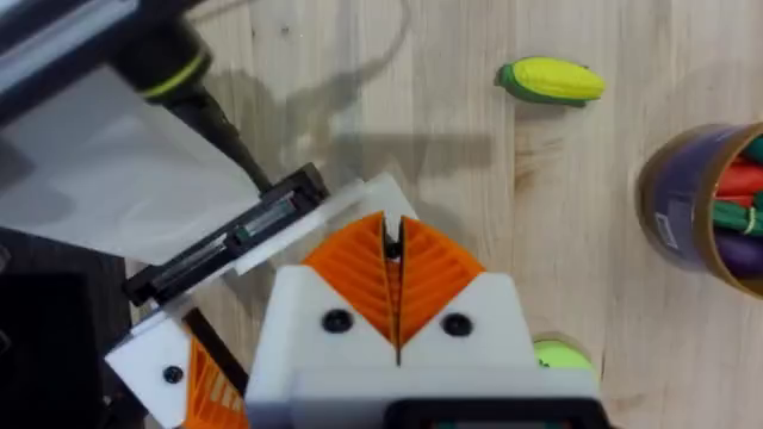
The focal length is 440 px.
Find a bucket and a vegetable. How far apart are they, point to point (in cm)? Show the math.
Bucket: at (703, 209), depth ≈ 31.6 cm
Vegetable: at (552, 81), depth ≈ 36.2 cm
Difference across the image ≈ 14.1 cm
Depth difference = 36.2 − 31.6 = 4.6 cm
Total distance = √(difference across the image² + depth difference²) = √(14.1² + 4.6²) = 14.8 cm
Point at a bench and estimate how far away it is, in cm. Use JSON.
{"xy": [478, 204], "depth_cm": 40.4}
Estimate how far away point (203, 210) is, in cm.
18.0
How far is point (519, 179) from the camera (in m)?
0.403
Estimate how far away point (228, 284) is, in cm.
40.6
